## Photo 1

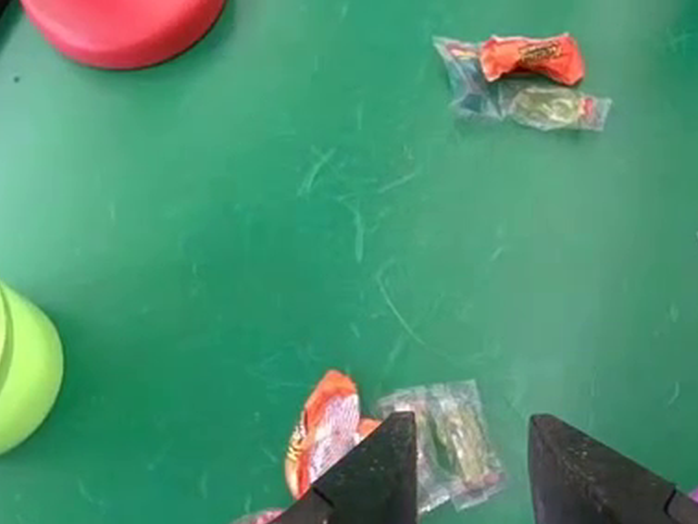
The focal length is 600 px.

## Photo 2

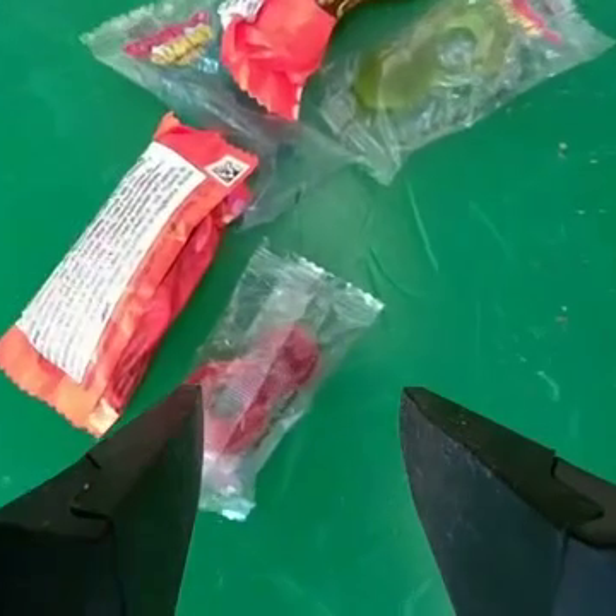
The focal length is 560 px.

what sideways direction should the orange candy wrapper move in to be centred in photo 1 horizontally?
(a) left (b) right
(a)
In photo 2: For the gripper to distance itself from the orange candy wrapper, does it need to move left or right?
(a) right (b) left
(a)
